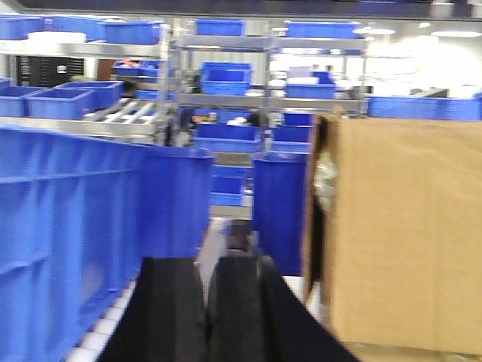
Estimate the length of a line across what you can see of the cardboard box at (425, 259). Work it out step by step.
Actual size ≈ 16.0 cm
Opposite edges: (424, 349), (429, 121)
Apparent size = √((429 - 424)² + (349 - 121)²) = 228 px
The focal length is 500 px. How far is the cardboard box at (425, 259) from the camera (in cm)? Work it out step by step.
Depth = focal length · actual size / apparent size = 500 · 16.0 / 228 = 35.1 cm
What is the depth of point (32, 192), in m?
0.305
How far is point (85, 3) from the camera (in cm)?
105.0
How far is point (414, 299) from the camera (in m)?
0.352
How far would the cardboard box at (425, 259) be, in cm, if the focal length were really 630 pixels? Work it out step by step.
Depth = focal length · actual size / apparent size = 630 · 16.0 / 228 = 44.2 cm
